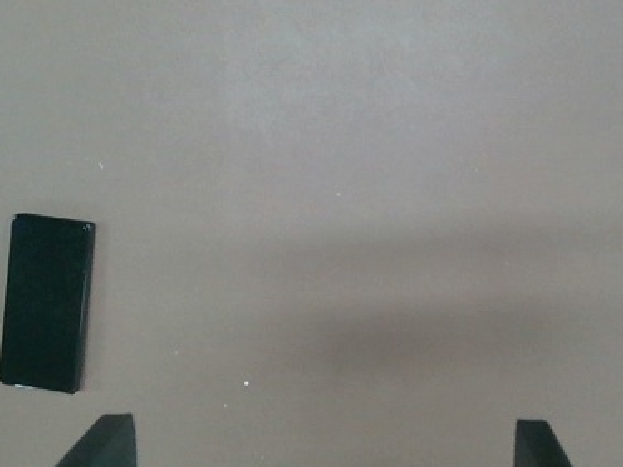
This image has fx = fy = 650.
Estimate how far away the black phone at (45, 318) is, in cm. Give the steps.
Real size ≈ 15.5 cm
Opposite edges: (39, 387), (54, 218)
Size in pixels = sqrt((54 - 39)^2 + (387 - 218)^2) = 170 px
Distance from the camera = focal length * real size / size in pixels = 650 * 15.5 / 170 = 59.3 cm
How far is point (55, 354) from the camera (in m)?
0.57
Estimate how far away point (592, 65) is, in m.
0.55
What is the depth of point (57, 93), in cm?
56.0
